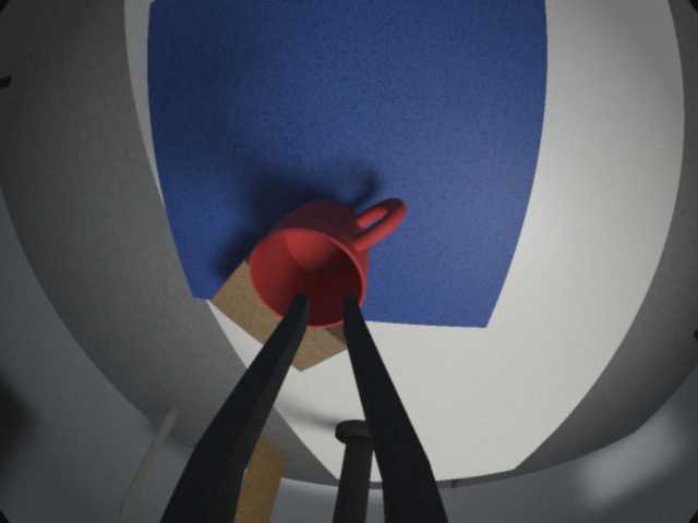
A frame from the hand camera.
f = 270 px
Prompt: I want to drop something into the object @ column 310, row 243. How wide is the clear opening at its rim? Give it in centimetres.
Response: 7.1

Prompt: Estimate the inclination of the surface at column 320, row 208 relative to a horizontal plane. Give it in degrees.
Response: 85

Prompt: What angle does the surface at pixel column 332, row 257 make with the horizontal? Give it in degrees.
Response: 0

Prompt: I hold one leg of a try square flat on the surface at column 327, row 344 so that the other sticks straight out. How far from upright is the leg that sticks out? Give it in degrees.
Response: 0

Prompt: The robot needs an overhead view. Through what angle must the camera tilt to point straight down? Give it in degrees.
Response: 32

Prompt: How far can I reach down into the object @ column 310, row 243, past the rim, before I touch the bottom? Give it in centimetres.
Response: 5.7

